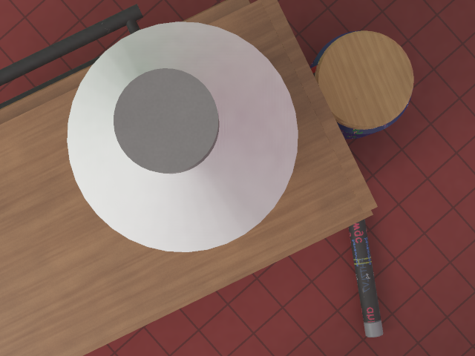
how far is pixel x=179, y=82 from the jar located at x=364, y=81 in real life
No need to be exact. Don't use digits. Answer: forty-six centimetres
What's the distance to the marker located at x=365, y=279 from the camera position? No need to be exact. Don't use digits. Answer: seventy-five centimetres
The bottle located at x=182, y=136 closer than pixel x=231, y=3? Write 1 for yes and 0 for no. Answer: 1
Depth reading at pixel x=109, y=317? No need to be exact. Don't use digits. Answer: fifty-four centimetres
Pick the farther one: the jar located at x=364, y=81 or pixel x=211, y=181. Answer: the jar located at x=364, y=81
